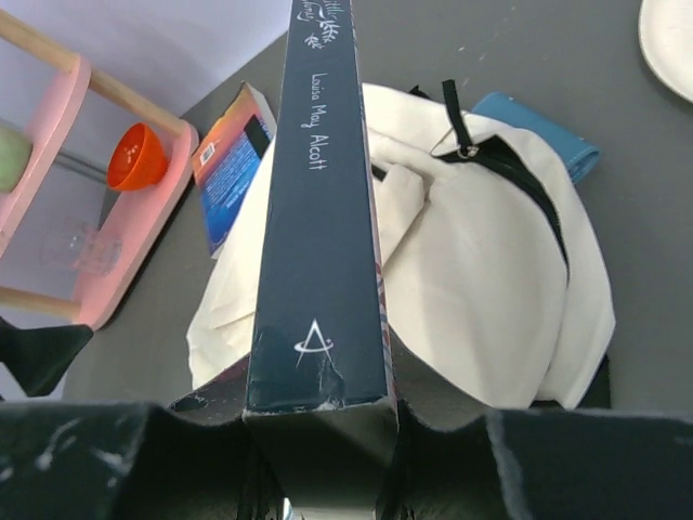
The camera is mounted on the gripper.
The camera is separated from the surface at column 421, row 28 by 45.5 cm.
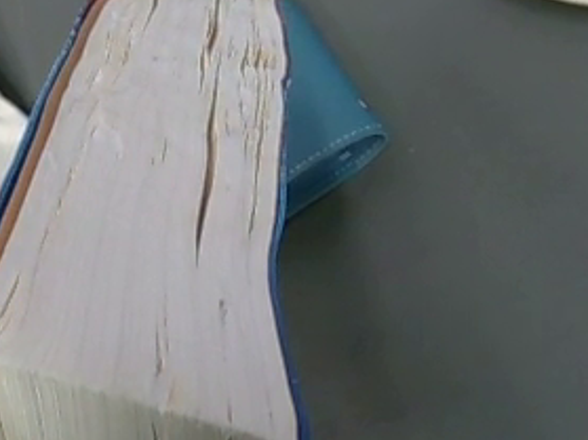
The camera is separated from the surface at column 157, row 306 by 9.2 cm.
